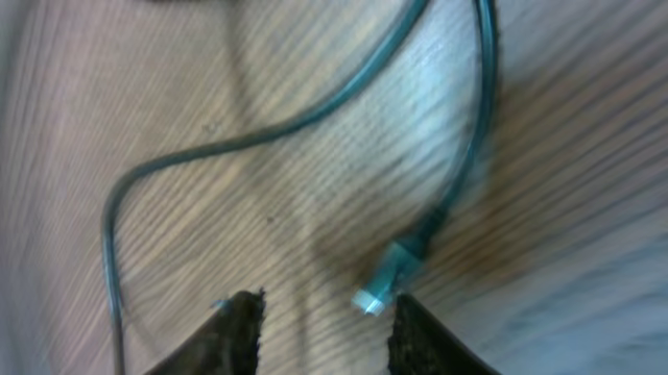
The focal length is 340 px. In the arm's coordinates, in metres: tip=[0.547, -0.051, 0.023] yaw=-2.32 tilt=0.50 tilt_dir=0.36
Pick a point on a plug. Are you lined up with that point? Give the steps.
Plug: at (381, 286)
Where the gripper would land: (363, 272)
Error right in the picture ≈ 0.007 m
Error up in the picture ≈ -0.003 m
Picture right, in the arm's axes = (cos(yaw), sin(yaw)) = (cos(-2.32), sin(-2.32)) = (-0.681, -0.732)
Picture up, in the arm's axes = (-sin(yaw), cos(yaw)) = (0.732, -0.681)
Move = error right × picture right + error up × picture up = 0.007 × (-0.681, -0.732) + (-0.003) × (0.732, -0.681) = (-0.007, -0.003) m
Goal = tip + move = (0.547, -0.051) + (-0.007, -0.003) = (0.540, -0.054) m
Length of the move = √((-0.007)² + (-0.003)²) = 0.008 m
Lined up (within 0.02 m)? 0.008 < 0.02, so yes
